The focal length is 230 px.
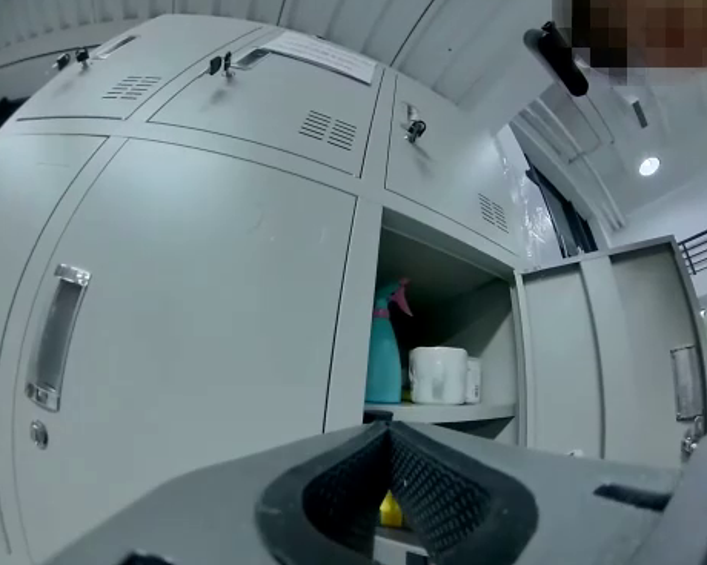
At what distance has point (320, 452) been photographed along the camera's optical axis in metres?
0.07

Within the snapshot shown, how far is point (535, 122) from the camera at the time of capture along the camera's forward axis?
109.10 inches

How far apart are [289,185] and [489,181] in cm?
38.6

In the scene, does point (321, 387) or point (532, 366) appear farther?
point (532, 366)

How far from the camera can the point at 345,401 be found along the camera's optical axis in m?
0.17

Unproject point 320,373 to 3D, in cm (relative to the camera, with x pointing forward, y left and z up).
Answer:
(16.8, 2.6, -6.9)

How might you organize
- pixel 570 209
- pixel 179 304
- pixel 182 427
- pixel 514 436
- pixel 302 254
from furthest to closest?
pixel 570 209 → pixel 514 436 → pixel 302 254 → pixel 179 304 → pixel 182 427

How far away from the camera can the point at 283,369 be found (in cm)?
16.1

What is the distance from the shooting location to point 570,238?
282.9 cm

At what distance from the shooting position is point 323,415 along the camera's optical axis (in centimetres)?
15.7

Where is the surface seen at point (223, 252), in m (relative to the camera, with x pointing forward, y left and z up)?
(0.178, 0.104, 0.025)

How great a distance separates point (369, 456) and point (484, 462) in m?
0.04

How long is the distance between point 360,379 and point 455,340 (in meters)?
0.37

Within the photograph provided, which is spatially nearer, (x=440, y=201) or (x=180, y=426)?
(x=180, y=426)

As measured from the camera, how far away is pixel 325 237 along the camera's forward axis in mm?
216

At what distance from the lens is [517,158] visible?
191.5cm

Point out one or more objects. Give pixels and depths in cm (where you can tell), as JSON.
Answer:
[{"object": "chrome bar handle", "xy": [54, 333]}, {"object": "closed doors", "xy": [180, 333], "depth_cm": 14.5}]

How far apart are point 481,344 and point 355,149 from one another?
0.40m
